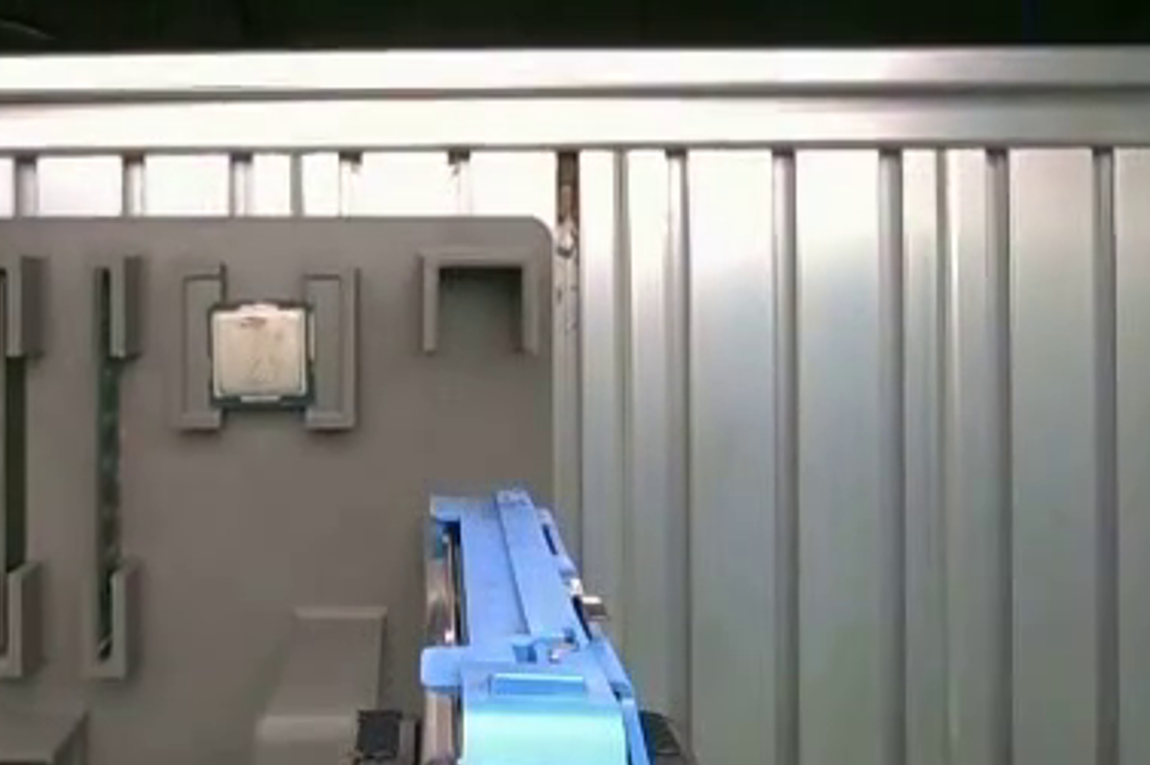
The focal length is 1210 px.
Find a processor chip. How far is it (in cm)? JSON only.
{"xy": [260, 352], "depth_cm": 42.3}
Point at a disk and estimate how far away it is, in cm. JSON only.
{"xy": [513, 665], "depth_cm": 14.4}
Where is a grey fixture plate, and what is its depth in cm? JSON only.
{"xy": [379, 470], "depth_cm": 43.5}
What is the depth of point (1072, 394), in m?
0.446
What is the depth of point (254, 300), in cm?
42.7
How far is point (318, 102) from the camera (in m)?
0.445
